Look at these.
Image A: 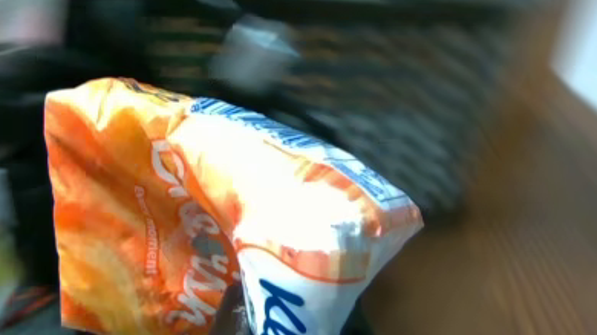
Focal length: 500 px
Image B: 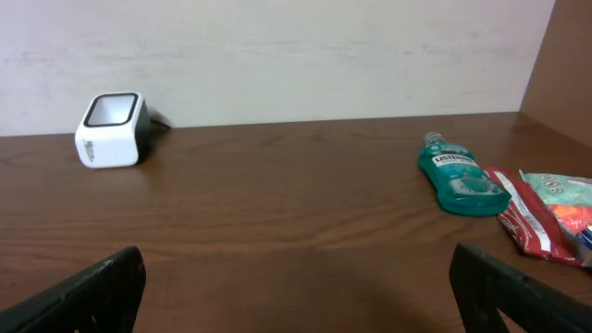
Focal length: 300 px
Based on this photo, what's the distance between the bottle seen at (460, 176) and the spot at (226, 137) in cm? Measured point to point, the bottle seen at (460, 176) and the spot at (226, 137) are 37 cm apart.
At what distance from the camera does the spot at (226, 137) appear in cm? The camera sees the spot at (226, 137) at a depth of 53 cm.
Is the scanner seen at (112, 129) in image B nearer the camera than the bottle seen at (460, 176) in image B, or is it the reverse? Of the scanner seen at (112, 129) in image B and the bottle seen at (460, 176) in image B, the shallower in depth is the bottle.
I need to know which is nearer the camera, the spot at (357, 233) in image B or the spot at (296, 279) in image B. Of the spot at (357, 233) in image B and the spot at (296, 279) in image B, the one in front from the camera's view is the spot at (296, 279) in image B.
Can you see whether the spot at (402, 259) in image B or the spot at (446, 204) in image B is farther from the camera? Of the spot at (402, 259) in image B and the spot at (446, 204) in image B, the one with the larger depth is the spot at (446, 204) in image B.
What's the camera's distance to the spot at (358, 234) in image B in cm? The distance from the camera to the spot at (358, 234) in image B is 32 cm.
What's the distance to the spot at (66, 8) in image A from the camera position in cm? The spot at (66, 8) in image A appears at a camera distance of 31 cm.
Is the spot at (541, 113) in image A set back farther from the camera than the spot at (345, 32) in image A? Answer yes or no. Yes.
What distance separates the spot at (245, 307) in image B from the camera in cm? From the lens, the spot at (245, 307) in image B is about 25 cm away.
